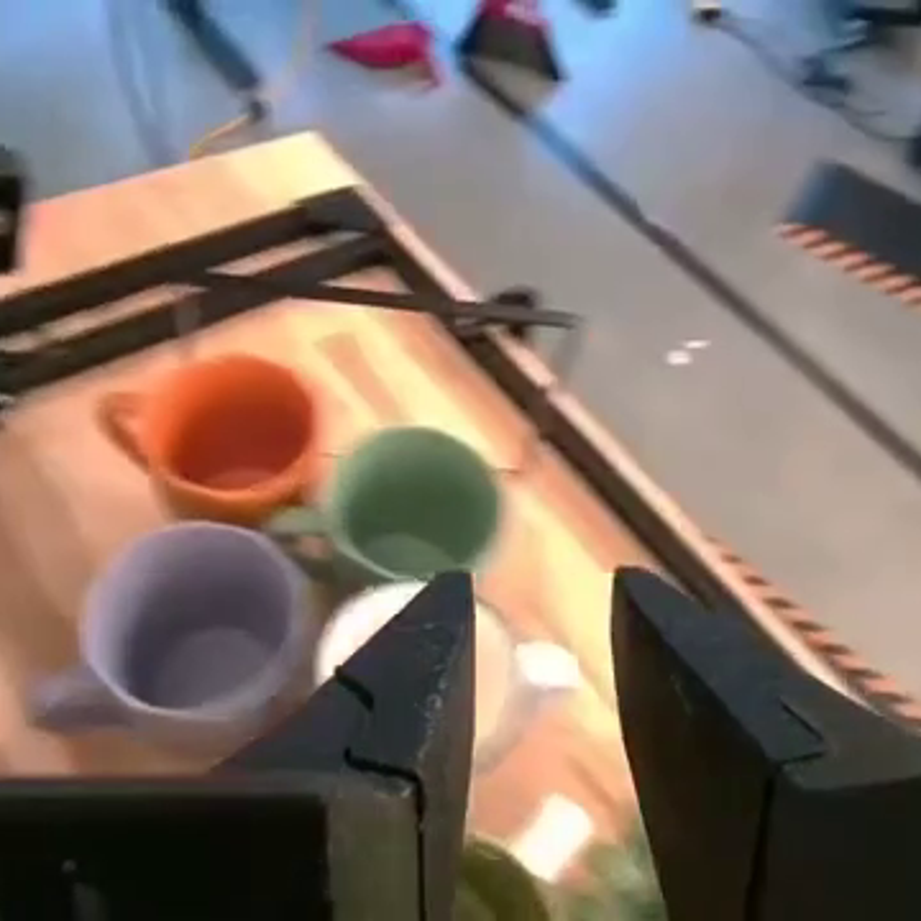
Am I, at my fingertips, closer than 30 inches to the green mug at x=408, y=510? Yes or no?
Yes

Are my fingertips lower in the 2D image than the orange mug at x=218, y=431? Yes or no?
Yes

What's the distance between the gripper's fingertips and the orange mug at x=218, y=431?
~14.8 inches

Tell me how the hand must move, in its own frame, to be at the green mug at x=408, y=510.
1.8 inches left, then 5.0 inches down, then 12.5 inches forward

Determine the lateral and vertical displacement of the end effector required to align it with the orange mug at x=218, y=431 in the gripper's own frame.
5.9 inches left, then 3.5 inches down

